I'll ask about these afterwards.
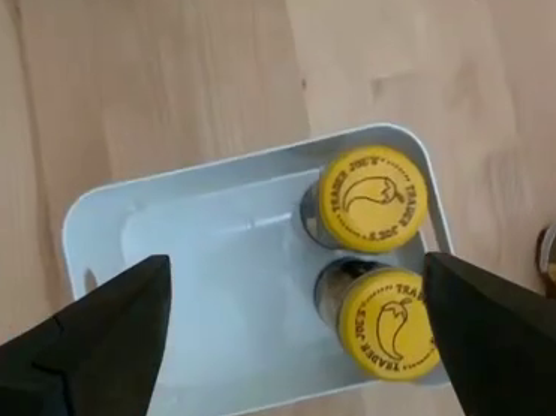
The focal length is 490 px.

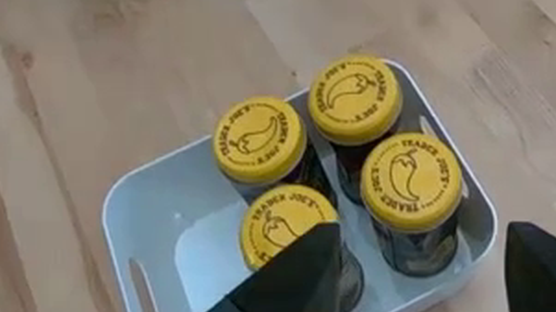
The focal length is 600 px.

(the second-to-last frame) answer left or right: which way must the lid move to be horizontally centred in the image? left
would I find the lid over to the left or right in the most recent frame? right
